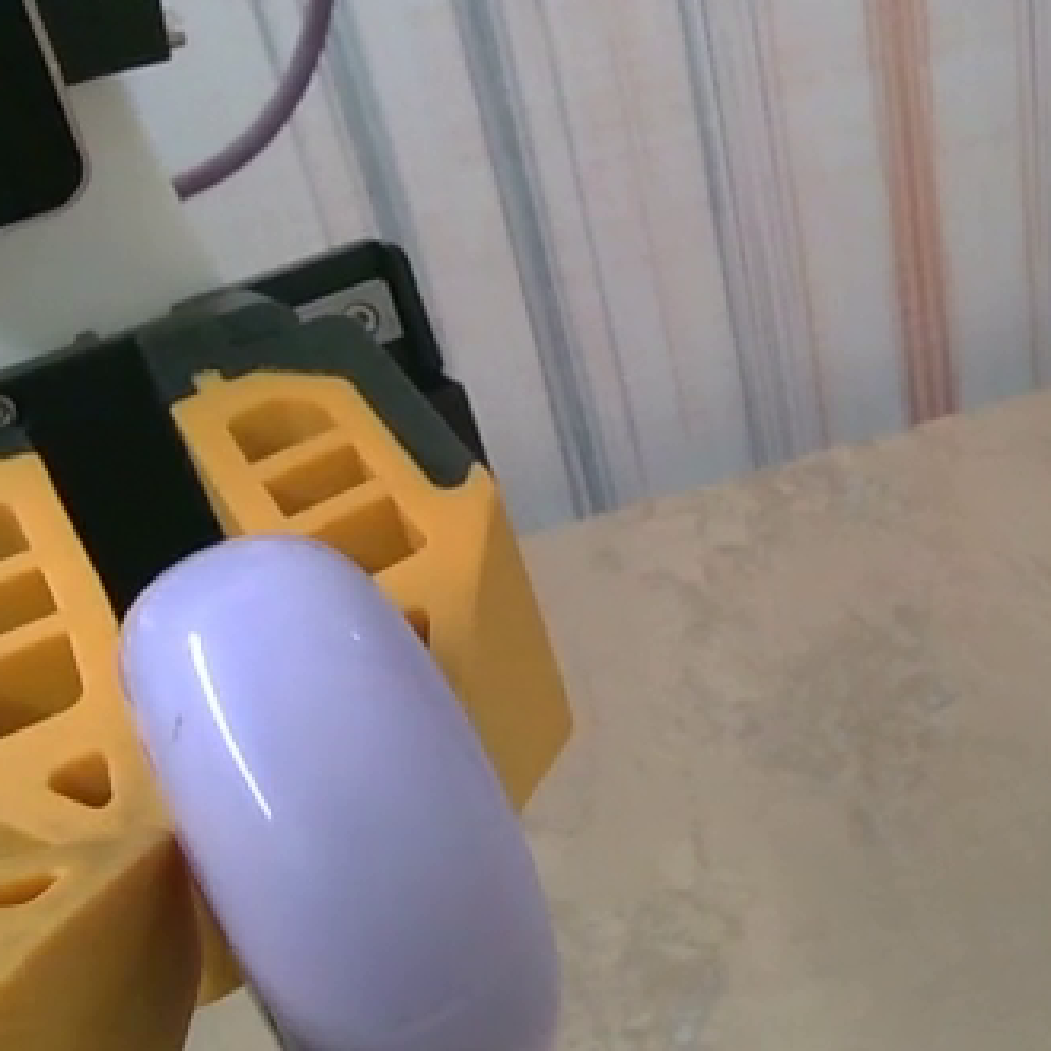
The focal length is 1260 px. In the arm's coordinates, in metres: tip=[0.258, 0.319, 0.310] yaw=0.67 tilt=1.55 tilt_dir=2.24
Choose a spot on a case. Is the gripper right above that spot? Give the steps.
Case: pixel (342, 886)
Where the gripper would land: below the picture
Offset right in the picture ~ -0.020 m
Offset up in the picture ~ -0.009 m (measured in the arm's xy plane; from this camera angle, the point appears above the landing spot)
Picture right, in the arm's axes = (cos(yaw), sin(yaw)) = (cos(0.67), sin(0.67)) = (0.784, 0.621)
Picture up, in the arm's axes = (-sin(yaw), cos(yaw)) = (-0.621, 0.784)
Move = offset right * picture right + offset up * picture up = -0.020 * (0.784, 0.621) + (-0.009) * (-0.621, 0.784) = (-0.010, -0.019) m
Target = tip + move = (0.258, 0.319) + (-0.010, -0.019) = (0.248, 0.300) m
Length of the move = sqrt((-0.010)**2 + (-0.019)**2) = 0.021 m
Lined up (within 0.02 m)? 0.021 >= 0.02, so no
